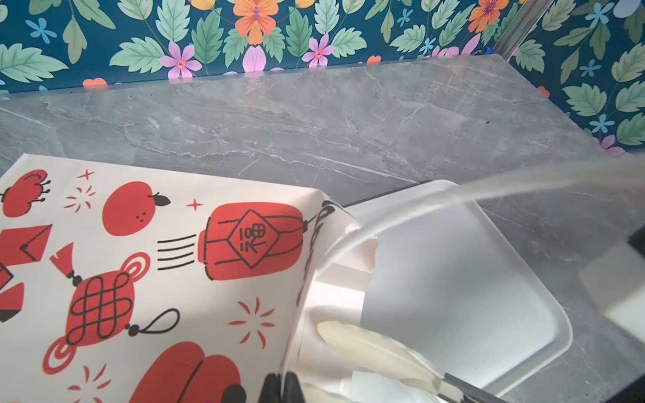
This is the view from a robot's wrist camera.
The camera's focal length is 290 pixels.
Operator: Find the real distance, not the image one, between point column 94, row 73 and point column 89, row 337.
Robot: 15.6 inches.
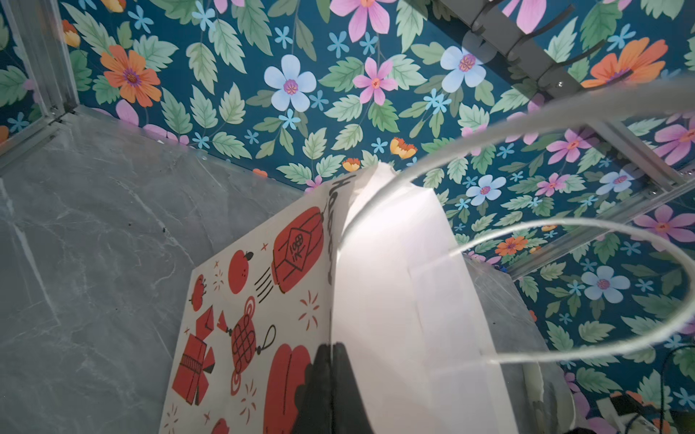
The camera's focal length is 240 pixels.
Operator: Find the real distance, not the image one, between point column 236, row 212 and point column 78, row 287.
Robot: 8.4 inches.
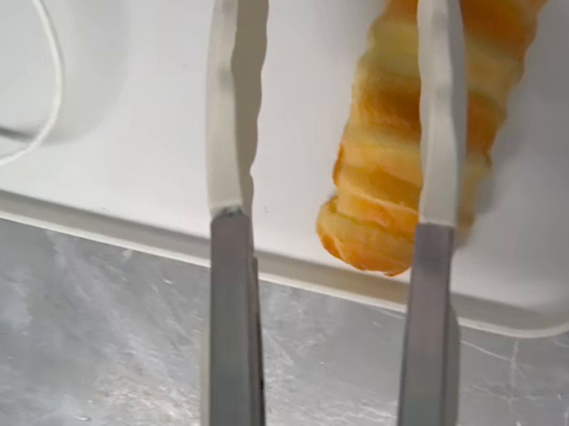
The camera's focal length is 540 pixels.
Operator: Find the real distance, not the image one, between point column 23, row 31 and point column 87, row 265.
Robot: 3.7 inches.
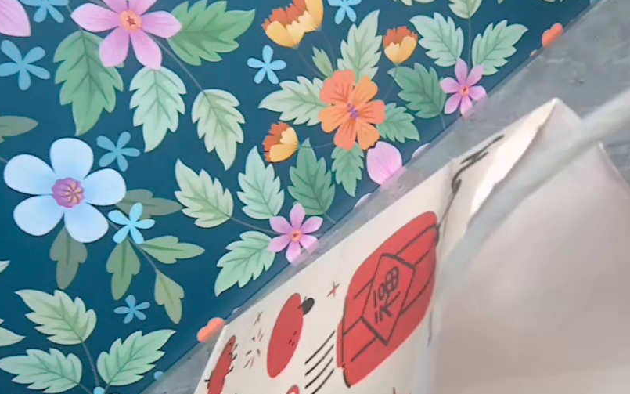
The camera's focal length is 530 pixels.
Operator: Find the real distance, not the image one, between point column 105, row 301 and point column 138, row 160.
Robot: 5.3 inches.
